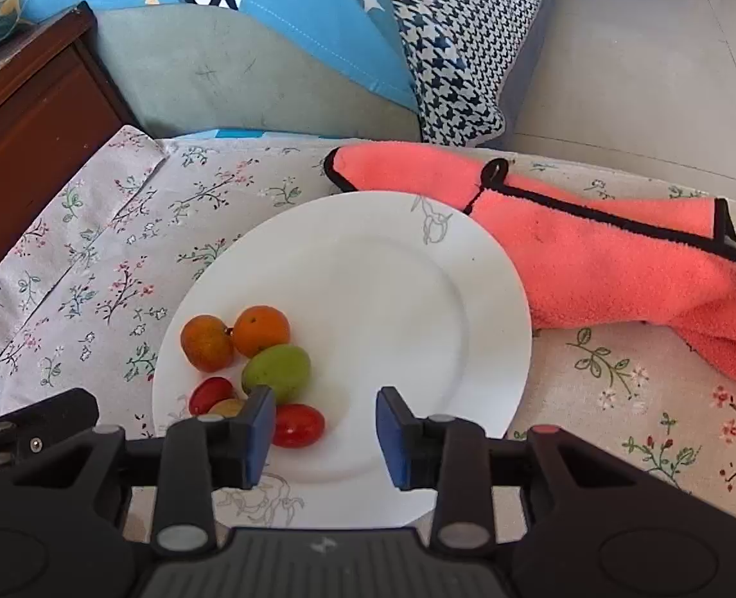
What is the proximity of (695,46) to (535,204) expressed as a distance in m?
1.16

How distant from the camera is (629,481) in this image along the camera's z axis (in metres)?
0.07

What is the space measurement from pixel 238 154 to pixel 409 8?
20.0 centimetres

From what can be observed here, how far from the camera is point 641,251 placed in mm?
191

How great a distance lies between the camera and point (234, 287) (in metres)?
0.29

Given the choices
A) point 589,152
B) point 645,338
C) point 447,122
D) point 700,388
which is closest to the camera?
point 700,388

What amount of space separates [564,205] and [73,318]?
1.154ft

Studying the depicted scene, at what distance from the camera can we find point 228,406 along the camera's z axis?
8.47 inches

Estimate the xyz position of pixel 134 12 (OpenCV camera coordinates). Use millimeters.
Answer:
(-208, -264, 342)

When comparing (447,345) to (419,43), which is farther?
(419,43)

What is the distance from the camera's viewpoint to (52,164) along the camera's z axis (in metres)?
0.39

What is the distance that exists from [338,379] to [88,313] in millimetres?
219

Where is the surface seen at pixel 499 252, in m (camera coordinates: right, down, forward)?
(0.068, -0.023, 0.237)

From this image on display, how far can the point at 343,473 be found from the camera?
0.20 metres

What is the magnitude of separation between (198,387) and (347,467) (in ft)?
0.29

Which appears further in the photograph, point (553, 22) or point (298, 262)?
point (553, 22)

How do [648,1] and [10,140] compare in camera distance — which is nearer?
[10,140]

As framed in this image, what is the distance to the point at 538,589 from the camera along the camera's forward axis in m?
0.05

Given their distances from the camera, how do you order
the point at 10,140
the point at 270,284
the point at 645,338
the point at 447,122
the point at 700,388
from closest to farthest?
the point at 700,388, the point at 645,338, the point at 270,284, the point at 10,140, the point at 447,122

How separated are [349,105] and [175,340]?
0.22m

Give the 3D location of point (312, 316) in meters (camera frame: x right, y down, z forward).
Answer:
(-0.031, 0.010, 0.264)

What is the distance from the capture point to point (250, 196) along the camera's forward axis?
14.28 inches

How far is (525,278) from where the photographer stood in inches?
8.99
